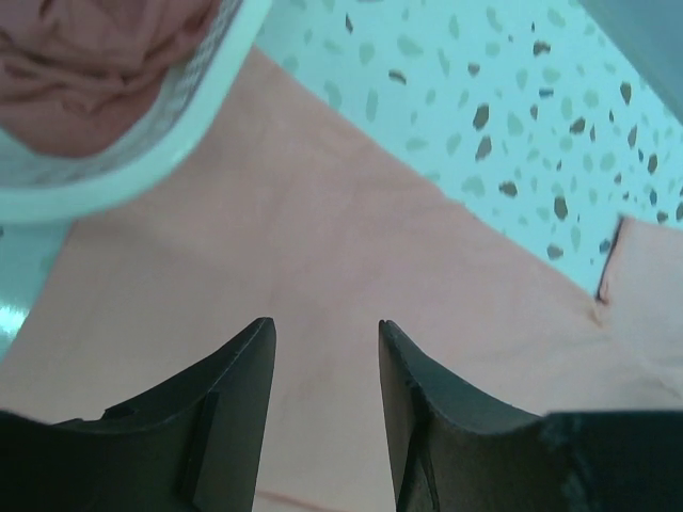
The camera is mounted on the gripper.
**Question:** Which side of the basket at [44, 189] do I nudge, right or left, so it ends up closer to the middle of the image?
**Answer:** left

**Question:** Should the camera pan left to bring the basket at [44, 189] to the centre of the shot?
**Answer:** yes

